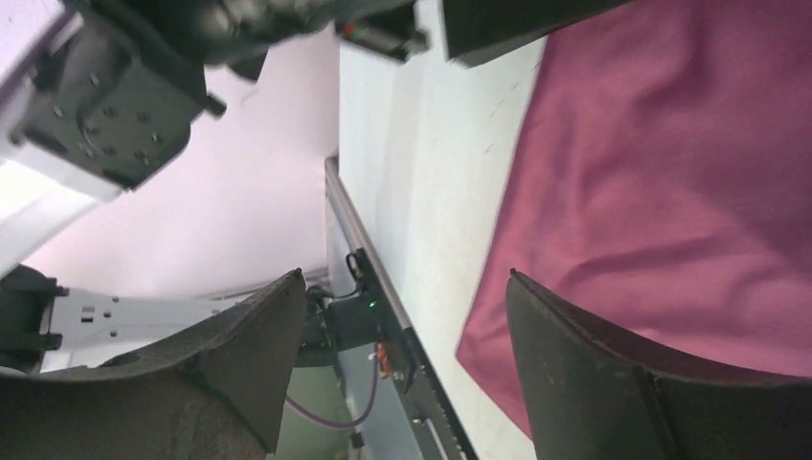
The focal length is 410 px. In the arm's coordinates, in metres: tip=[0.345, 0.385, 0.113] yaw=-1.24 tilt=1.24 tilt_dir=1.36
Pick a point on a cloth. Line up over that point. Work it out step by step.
Cloth: pixel (655, 222)
Where the gripper would land: (602, 238)
Error right in the image ≈ 0.022 m
Error up in the image ≈ 0.015 m
Image right, in the arm's axes = (cos(yaw), sin(yaw)) = (cos(-1.24), sin(-1.24)) = (0.325, -0.946)
Image up, in the arm's axes = (-sin(yaw), cos(yaw)) = (0.946, 0.325)
Move = error right * image right + error up * image up = 0.022 * (0.325, -0.946) + 0.015 * (0.946, 0.325) = (0.021, -0.016) m
Target = tip + move = (0.345, 0.385) + (0.021, -0.016) = (0.366, 0.369) m
Distance to move = sqrt(0.021^2 + (-0.016)^2) = 0.026 m
Lined up before moving (within 0.02 m)? 0.026 >= 0.02, so no
